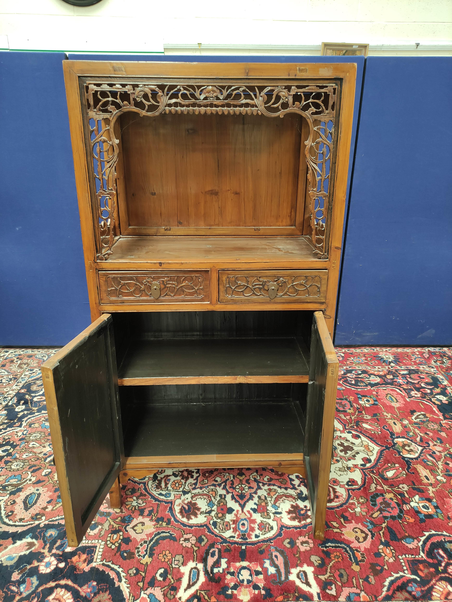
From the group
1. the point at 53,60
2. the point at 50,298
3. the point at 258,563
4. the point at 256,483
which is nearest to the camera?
the point at 258,563

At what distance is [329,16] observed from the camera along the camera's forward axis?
3016 millimetres

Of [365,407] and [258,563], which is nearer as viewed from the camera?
[258,563]

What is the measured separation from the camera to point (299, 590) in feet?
4.13

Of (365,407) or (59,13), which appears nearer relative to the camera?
(365,407)

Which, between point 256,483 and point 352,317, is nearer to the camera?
point 256,483

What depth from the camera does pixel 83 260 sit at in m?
2.75

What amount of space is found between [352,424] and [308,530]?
31.3 inches

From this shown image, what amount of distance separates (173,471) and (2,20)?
3.65 metres

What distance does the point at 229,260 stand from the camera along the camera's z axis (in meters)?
1.44

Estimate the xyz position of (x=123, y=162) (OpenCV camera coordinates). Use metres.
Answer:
(-0.48, -0.66, 1.73)

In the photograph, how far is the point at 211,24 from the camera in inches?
118

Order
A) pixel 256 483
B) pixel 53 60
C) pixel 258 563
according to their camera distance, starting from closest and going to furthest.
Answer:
pixel 258 563, pixel 256 483, pixel 53 60

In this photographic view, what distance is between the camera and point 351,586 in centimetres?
127

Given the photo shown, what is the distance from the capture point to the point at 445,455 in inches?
74.1

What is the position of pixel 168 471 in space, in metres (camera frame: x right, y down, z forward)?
(-0.29, 0.85, 1.82)

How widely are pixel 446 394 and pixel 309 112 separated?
2032 mm

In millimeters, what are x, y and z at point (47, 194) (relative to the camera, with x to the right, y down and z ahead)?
(-1237, -734, 2529)

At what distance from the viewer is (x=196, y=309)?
1496mm

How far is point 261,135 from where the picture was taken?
1.75 m

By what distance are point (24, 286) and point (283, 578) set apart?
249 centimetres

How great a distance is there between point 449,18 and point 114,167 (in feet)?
11.2

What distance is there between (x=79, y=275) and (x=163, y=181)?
1.30m
